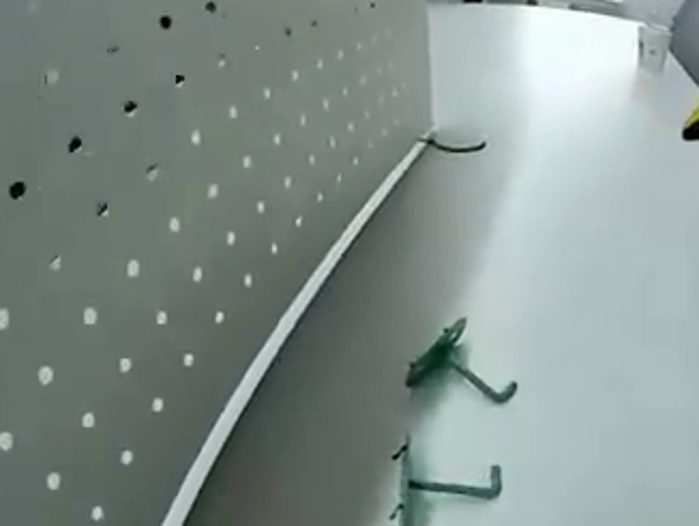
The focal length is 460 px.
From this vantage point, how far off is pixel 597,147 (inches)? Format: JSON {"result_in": 15.6}
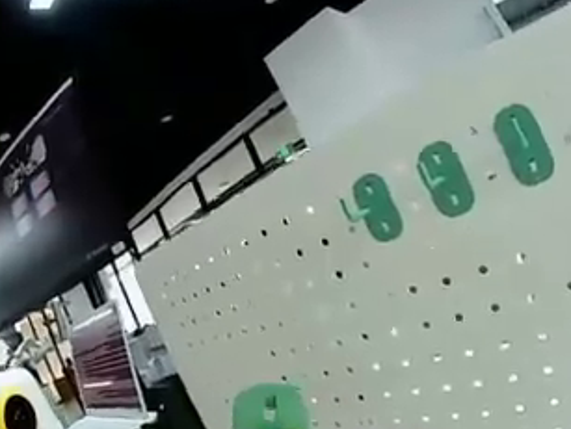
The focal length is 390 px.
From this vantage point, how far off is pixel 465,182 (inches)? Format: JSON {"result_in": 8.4}
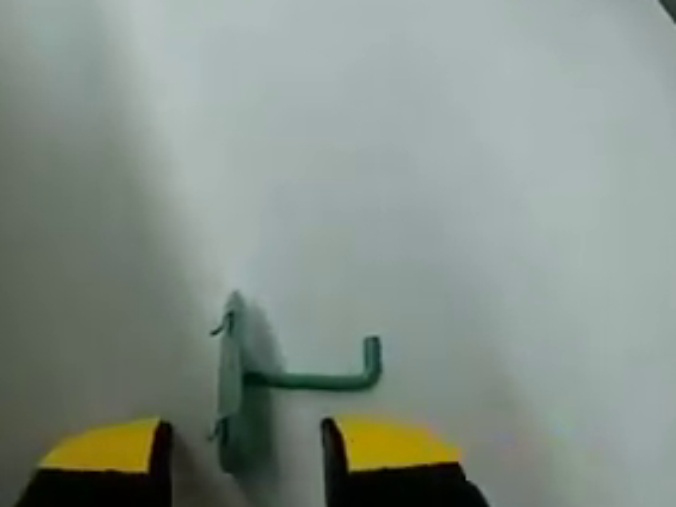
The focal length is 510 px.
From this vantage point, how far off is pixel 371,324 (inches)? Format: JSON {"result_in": 5.6}
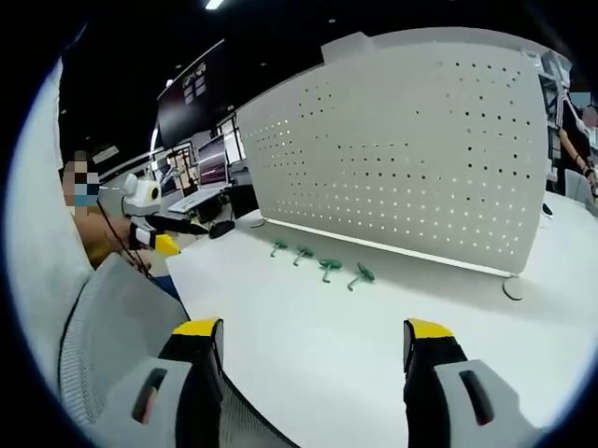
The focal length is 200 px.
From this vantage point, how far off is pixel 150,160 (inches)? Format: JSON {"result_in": 157.0}
